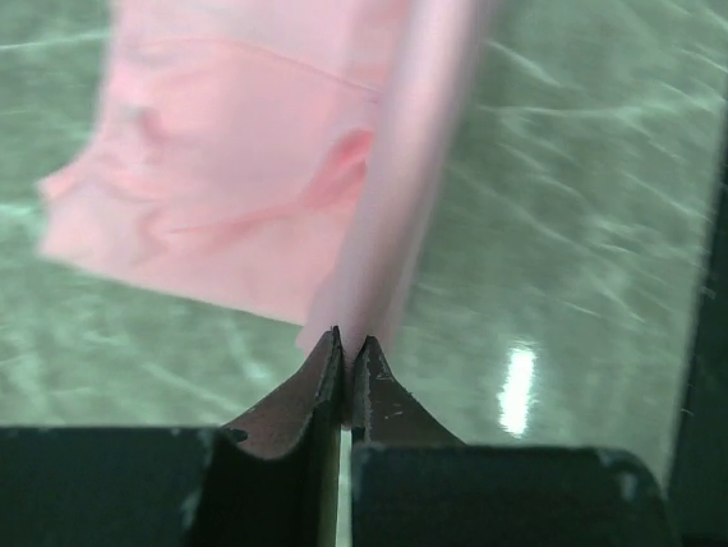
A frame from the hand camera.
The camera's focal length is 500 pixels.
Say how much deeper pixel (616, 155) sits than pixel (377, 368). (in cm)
19.4 cm
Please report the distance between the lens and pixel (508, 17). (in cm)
31.5 cm
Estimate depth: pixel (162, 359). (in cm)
32.8 cm
